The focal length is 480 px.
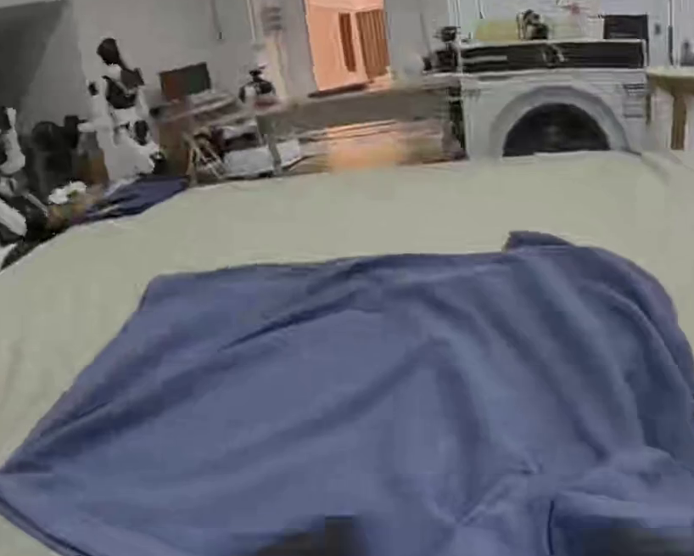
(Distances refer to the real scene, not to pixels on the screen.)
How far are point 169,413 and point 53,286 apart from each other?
0.601 meters

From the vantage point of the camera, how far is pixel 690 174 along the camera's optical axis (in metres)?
0.745

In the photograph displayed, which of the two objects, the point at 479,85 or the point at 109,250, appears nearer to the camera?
the point at 109,250

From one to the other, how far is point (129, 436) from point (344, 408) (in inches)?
7.80

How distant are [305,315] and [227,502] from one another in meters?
0.217

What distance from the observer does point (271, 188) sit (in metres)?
1.148

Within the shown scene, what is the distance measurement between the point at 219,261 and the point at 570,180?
62.4 cm

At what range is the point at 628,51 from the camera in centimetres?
116.2

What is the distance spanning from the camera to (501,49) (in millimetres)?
1341

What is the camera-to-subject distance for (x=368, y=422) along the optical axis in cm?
34.5

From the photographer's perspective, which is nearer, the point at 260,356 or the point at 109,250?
the point at 260,356

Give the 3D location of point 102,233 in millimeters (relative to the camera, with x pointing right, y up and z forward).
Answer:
(-607, 112, 1114)

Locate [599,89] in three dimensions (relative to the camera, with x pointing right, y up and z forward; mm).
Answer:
(724, 588, 1244)

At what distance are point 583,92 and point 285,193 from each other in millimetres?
934

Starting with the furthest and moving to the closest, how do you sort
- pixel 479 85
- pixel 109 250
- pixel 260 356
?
1. pixel 479 85
2. pixel 109 250
3. pixel 260 356

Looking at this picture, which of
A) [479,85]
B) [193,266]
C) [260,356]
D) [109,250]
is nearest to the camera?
[260,356]

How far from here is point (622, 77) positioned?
119.3 cm

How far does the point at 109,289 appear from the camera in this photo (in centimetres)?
74.6

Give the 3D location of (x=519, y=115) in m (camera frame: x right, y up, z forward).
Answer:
(0.518, 0.519, 1.394)

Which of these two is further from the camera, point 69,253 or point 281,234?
point 69,253

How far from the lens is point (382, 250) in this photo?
2.128 ft

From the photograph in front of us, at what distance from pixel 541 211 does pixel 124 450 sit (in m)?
0.618

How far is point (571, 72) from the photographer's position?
4.127 feet
